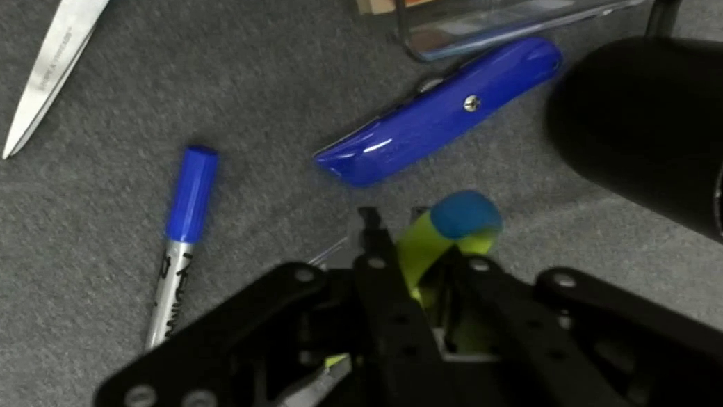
The span of the blue utility knife @ x=442, y=116 along its longest direction is 0.13 m.
The actual distance between the black mug @ x=651, y=123 and the blue-capped marker @ x=192, y=196 is close to 0.21 m.
